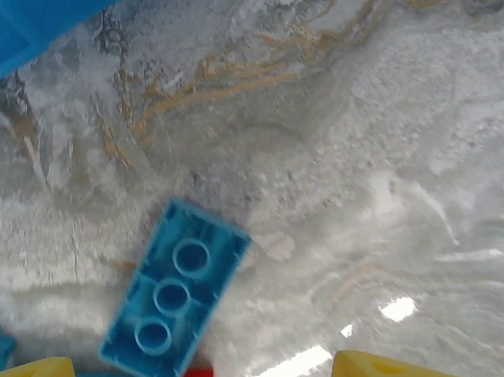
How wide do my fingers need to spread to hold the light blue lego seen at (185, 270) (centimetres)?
3.0 centimetres wide.
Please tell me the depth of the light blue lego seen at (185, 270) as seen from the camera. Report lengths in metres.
I'd estimate 0.131 metres.
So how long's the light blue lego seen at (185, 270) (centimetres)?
Approximately 6.4 centimetres.
